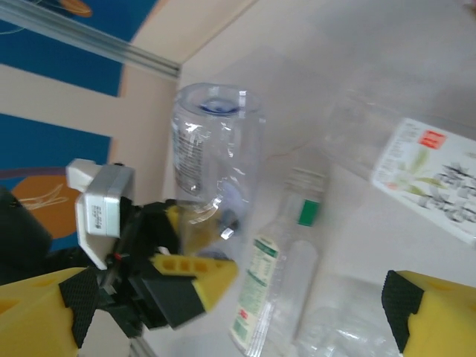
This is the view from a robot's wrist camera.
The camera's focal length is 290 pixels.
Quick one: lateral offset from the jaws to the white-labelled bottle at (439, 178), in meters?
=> Just about 0.133m to the right.
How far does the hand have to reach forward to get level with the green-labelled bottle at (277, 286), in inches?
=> Approx. 5.3in.
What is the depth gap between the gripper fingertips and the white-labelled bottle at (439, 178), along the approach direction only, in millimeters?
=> The white-labelled bottle at (439, 178) is 105mm ahead.
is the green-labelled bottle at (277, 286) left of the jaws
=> No
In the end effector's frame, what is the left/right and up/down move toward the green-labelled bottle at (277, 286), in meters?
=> The gripper should go 0.036m to the right and 0.147m down.
